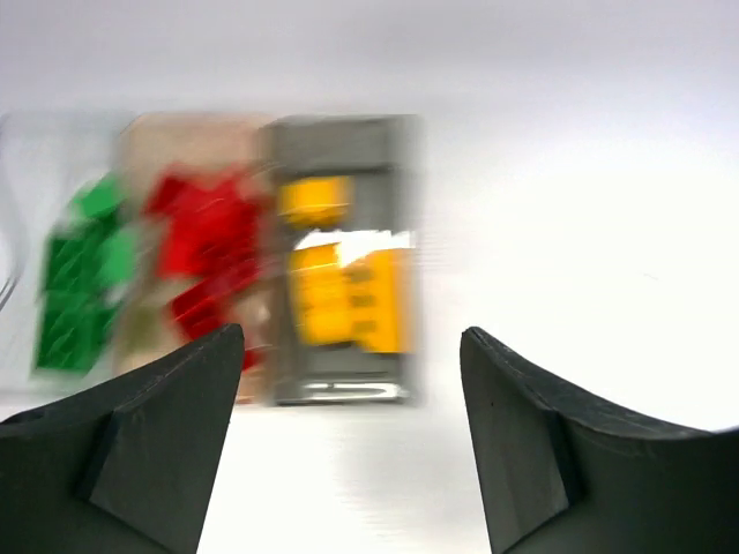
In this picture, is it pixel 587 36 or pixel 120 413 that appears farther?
pixel 587 36

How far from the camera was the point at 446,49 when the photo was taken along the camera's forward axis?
1.099 ft

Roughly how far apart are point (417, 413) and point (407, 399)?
1.1 cm

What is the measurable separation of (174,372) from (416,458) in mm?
235

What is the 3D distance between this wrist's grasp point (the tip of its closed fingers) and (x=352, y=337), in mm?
128

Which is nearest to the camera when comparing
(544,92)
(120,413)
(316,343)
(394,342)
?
(120,413)

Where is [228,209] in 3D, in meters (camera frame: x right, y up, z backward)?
(-0.083, 0.045, -0.273)

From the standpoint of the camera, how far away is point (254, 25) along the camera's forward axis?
13.40 inches

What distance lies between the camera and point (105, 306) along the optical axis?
287 millimetres

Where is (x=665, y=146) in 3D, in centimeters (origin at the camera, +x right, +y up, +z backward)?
(21.7, 10.0, -32.2)

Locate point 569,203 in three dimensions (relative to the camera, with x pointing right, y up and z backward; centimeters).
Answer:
(14.5, 5.7, -31.9)

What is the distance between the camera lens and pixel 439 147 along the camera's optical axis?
32.6 centimetres

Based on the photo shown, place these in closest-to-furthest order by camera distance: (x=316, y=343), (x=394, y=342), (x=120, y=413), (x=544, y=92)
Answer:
(x=120, y=413) < (x=394, y=342) < (x=316, y=343) < (x=544, y=92)

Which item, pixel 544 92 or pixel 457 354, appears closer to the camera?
pixel 457 354

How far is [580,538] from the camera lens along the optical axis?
70mm

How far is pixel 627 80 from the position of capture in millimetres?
329

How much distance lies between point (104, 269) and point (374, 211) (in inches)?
7.14

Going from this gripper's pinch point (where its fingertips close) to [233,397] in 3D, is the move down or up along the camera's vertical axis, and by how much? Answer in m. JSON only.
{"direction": "down", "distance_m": 0.018}

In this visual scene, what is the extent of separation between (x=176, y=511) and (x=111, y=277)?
0.745ft

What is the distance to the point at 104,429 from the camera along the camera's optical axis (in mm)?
72

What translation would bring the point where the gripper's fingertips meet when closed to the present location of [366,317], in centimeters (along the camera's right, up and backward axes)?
(0.7, -0.4, -12.7)

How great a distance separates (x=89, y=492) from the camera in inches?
2.70

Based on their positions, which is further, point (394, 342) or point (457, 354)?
point (457, 354)

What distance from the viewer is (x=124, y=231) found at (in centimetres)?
28.6

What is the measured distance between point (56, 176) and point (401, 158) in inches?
9.97

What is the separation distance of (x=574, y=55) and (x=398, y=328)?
0.244 m

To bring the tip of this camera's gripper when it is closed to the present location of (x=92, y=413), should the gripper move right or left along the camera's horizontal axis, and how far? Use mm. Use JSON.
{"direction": "left", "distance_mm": 41}
